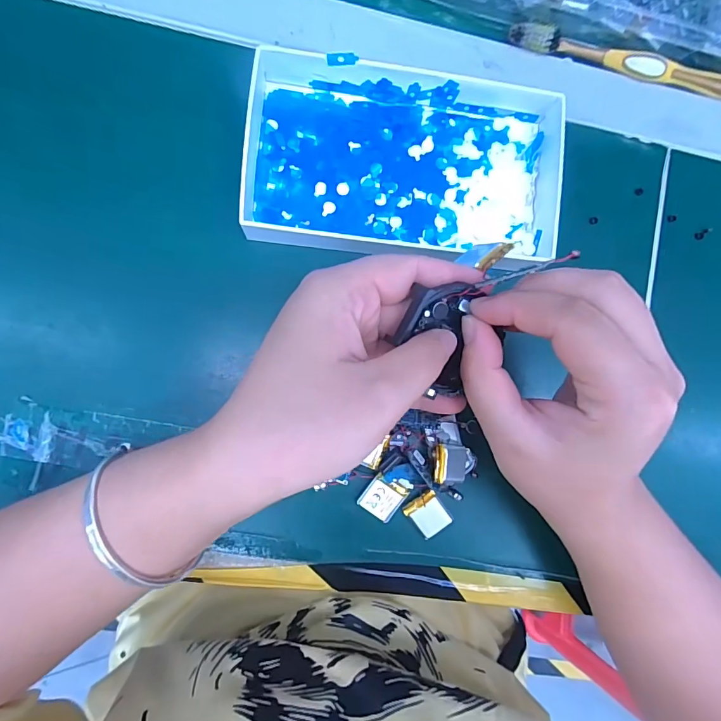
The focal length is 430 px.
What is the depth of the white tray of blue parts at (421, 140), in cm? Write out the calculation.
Edges: (243, 142), (561, 179)
True size ≈ 18.5 cm
Size in the image = √((561 − 243)² + (179 − 142)²) = 320 px
Distance = focal length × true size / size in the image = 430 × 18.5 / 320 = 24.9 cm
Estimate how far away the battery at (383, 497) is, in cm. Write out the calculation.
Edges: (403, 479), (374, 517)
True size ≈ 2.8 cm
Size in the image = √((403 − 374)² + (517 − 479)²) = 48 px
Distance = focal length × true size / size in the image = 430 × 2.8 / 48 = 25.1 cm
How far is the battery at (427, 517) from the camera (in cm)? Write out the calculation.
Edges: (414, 498), (438, 533)
True size ≈ 2.4 cm
Size in the image = √((438 − 414)² + (533 − 498)²) = 42 px
Distance = focal length × true size / size in the image = 430 × 2.4 / 42 = 24.6 cm
